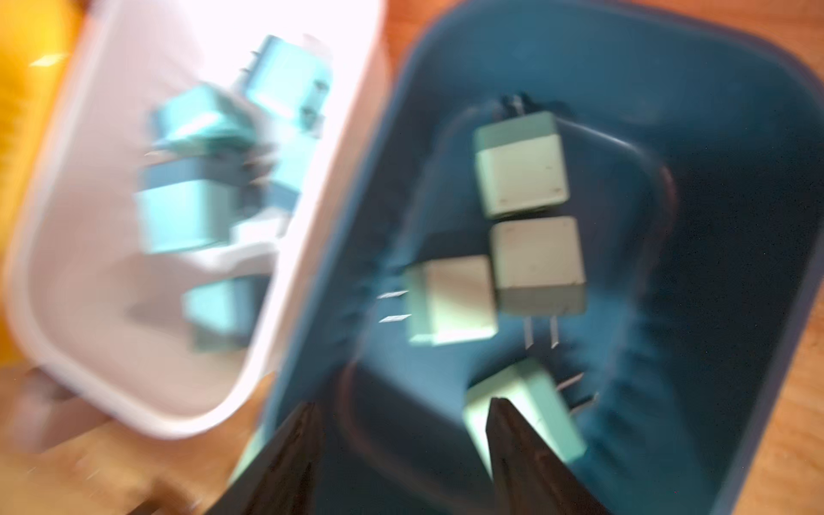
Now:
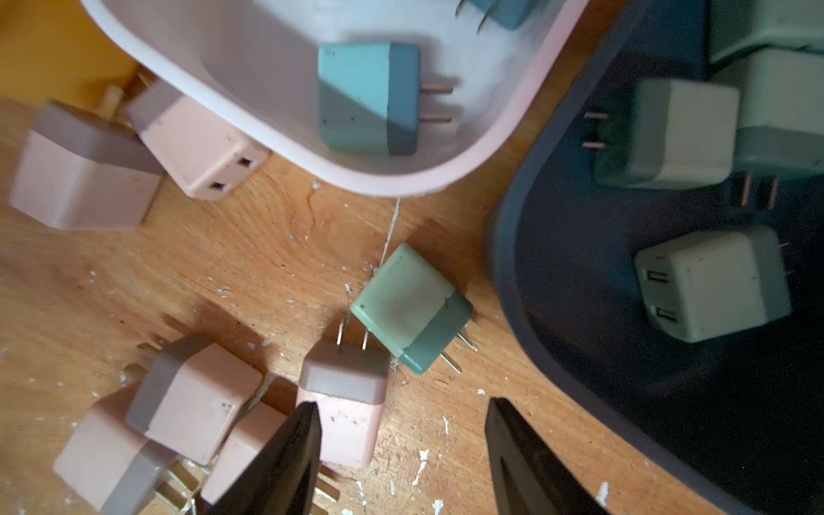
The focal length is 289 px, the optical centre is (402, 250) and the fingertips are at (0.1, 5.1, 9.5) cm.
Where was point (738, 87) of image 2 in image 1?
[486, 256]
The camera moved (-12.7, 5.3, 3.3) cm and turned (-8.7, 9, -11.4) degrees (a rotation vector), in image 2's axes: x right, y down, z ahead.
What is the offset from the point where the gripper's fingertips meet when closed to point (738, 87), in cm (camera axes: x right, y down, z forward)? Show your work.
Same point in image 1: (486, 256)
Lens distortion: small
Without the rotation = (486, 256) rotated by (8.7, -9, 11.4) degrees = (441, 224)
Disparity in x = 441 - 738 = -297 px
Pixels from centre = 441 - 402 = 39 px
Depth = (focal length * move right - pixels from centre * move ahead) / disparity = (289 * (-12.7) - 39 * 3.3) / (-297) = (-3670.3 - 128.7) / (-297) = -3799 / (-297) = 12.8 cm
Right of the camera ≈ 14.9 cm
Down from the camera ≈ -6.7 cm
From the fingertips = (right, down, depth) - fingertips = (14.9, -6.7, 12.8) - (0.1, 5.1, 9.5) = (14.8, -11.8, 3.3) cm
Between the fingers? no
